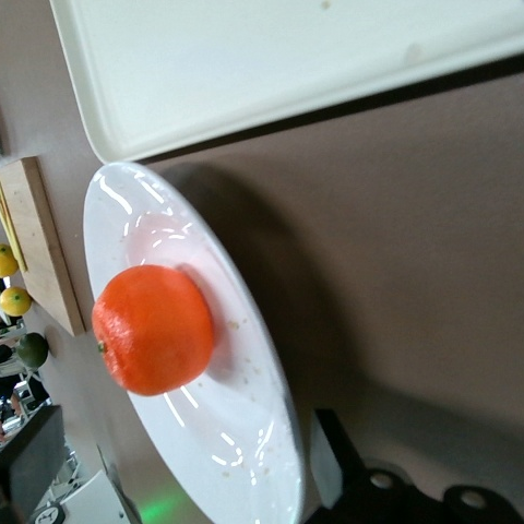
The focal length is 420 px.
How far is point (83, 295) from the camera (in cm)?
51.5
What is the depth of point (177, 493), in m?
0.440
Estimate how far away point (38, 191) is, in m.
0.524
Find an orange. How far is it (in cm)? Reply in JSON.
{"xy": [152, 316], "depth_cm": 21.5}
